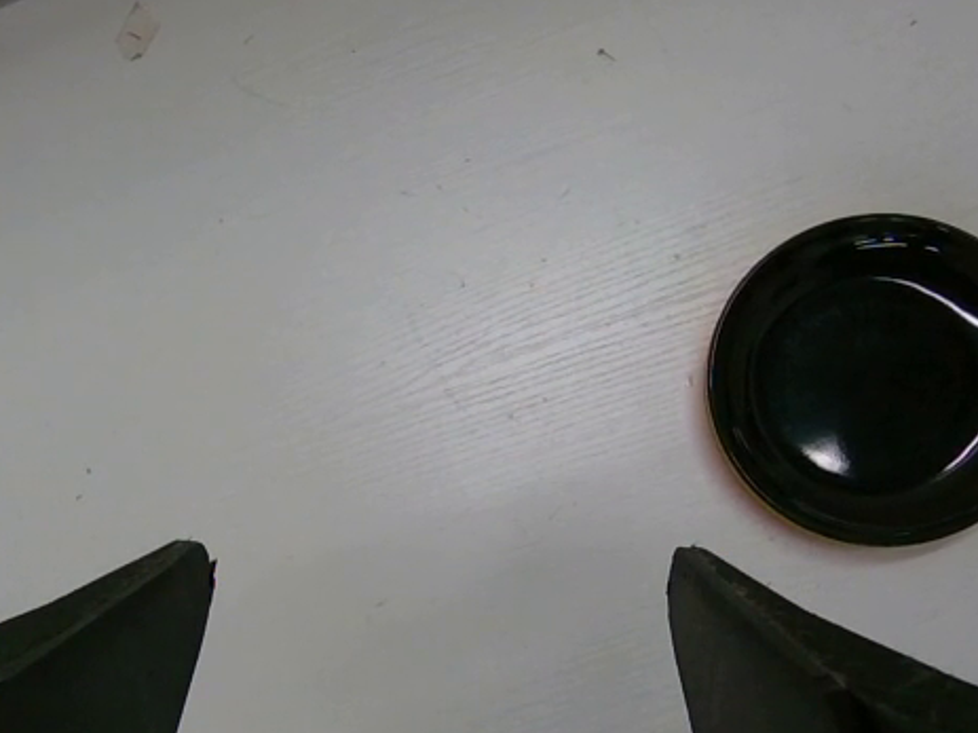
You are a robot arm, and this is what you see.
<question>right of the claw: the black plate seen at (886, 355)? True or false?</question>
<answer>true</answer>
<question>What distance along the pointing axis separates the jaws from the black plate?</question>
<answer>202 millimetres</answer>
